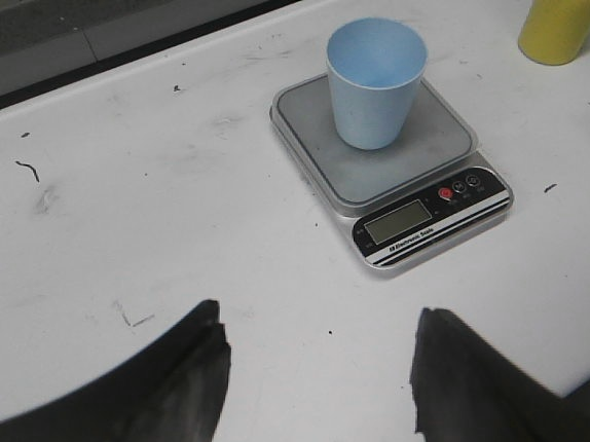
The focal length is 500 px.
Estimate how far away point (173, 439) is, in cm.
8.5
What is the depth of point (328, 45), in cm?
36.7
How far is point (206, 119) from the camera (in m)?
0.494
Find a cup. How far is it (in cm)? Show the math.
Location: (375, 56)
Endpoints: (329, 83), (418, 83)
Apparent size = 418 − 329 = 89 px
Physical size ≈ 6.5 cm
Distance = focal length × physical size / apparent size = 500 × 6.5 / 89 = 36.5 cm
